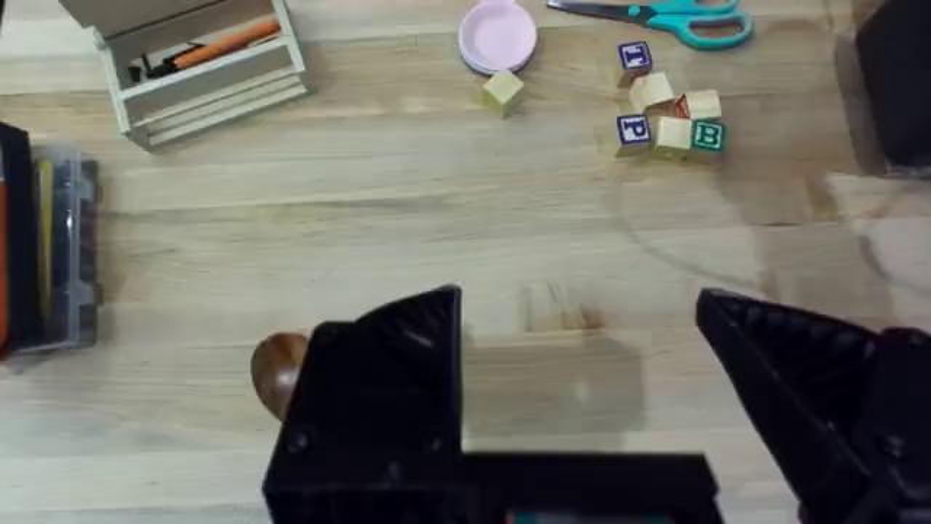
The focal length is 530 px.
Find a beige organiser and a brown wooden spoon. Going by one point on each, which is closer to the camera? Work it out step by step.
Beige organiser: at (169, 106), depth ≈ 54.9 cm
Brown wooden spoon: at (280, 354), depth ≈ 47.2 cm
Comparison: 47.2 < 54.9
Answer: brown wooden spoon
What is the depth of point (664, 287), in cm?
49.5
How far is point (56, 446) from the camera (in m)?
0.483
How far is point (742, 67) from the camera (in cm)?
54.6
